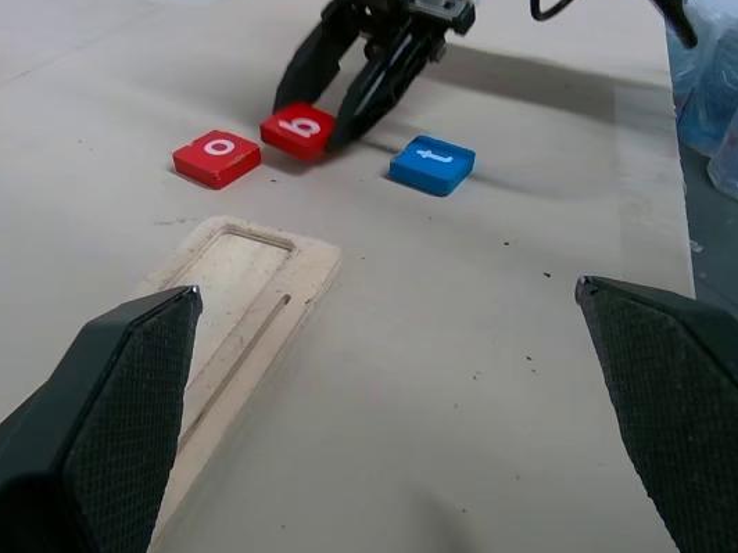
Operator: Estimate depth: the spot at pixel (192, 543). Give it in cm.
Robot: Around 13.3 centimetres
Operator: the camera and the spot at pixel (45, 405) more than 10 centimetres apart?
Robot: No
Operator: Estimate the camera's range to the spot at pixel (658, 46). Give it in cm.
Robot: Around 39.6 centimetres
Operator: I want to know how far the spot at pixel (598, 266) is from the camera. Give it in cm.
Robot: Around 21.7 centimetres
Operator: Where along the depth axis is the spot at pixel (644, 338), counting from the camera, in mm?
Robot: Around 83 millimetres
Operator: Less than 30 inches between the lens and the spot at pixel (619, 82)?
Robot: Yes
